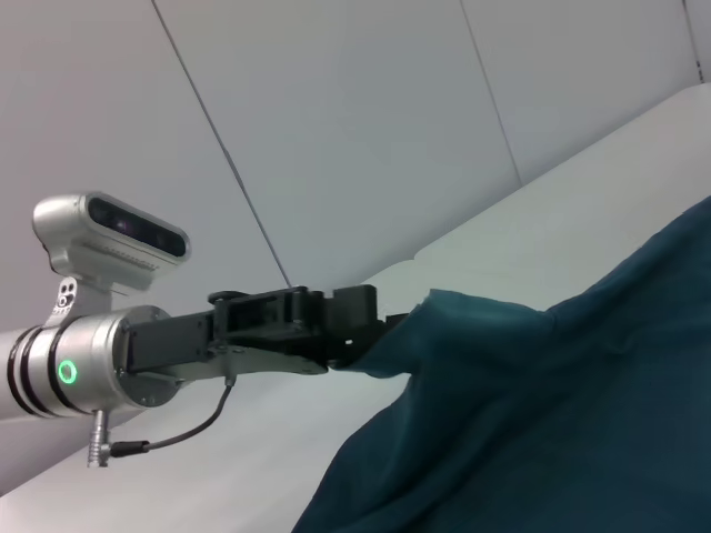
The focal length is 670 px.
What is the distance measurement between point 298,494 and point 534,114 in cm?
69.3

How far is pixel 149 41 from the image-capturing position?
75.2 cm

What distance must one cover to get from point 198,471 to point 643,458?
38.8 centimetres

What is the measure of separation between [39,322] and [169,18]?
36.8 centimetres

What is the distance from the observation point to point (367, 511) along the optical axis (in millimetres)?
412

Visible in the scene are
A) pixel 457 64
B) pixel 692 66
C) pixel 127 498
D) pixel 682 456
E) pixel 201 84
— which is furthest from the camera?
pixel 692 66

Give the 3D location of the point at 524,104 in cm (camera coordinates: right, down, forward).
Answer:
(23.7, -23.9, 98.2)

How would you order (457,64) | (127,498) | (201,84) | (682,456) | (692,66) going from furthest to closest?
(692,66) → (457,64) → (201,84) → (127,498) → (682,456)

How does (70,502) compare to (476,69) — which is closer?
(70,502)

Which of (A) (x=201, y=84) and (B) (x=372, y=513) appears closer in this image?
(B) (x=372, y=513)

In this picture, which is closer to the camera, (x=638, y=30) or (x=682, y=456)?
(x=682, y=456)

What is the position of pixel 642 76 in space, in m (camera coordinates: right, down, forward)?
(0.439, -0.303, 1.064)

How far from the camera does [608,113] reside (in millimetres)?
1050

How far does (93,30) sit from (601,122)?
0.731 meters

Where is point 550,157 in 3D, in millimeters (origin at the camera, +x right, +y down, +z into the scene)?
(284, -169, 1017)

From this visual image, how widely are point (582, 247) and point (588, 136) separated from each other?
398 millimetres

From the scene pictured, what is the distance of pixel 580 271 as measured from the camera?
657 mm

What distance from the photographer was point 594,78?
1027 millimetres

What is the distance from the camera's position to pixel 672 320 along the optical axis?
0.462 m

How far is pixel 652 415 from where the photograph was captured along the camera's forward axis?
407 mm

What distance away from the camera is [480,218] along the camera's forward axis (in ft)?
3.055

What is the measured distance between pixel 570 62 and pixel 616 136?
130mm

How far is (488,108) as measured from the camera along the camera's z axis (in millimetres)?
957
